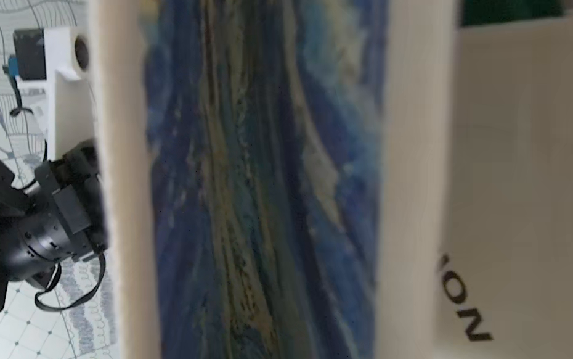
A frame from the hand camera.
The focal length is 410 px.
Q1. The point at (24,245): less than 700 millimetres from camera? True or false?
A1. True

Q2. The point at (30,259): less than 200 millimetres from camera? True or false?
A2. False

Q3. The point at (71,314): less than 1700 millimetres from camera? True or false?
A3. True

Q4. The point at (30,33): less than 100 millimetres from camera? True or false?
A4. False

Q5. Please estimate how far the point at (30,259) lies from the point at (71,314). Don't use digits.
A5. Four hundred seventy-seven millimetres

